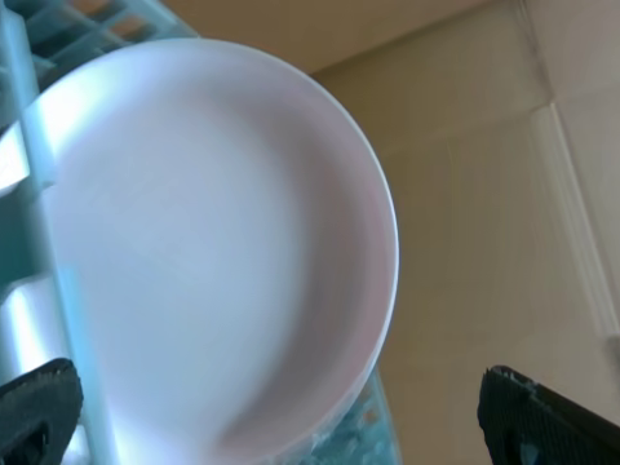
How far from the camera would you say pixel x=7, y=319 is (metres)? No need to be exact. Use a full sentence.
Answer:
Relative to the camera, pixel x=7, y=319 sits at a depth of 0.13 metres.
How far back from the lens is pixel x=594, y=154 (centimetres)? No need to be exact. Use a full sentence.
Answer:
Looking through the camera, pixel x=594, y=154 is about 61 centimetres away.
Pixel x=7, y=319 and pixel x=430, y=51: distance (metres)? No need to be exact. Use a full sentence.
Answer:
A string stretched from pixel x=7, y=319 to pixel x=430, y=51 would measure 0.70 metres.
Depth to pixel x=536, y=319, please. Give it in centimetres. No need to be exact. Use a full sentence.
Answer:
The range from the camera to pixel x=536, y=319 is 64 centimetres.
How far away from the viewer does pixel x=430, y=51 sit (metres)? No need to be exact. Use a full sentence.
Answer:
From the viewpoint of this photo, pixel x=430, y=51 is 0.68 metres away.
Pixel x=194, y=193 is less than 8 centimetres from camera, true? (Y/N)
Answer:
N.
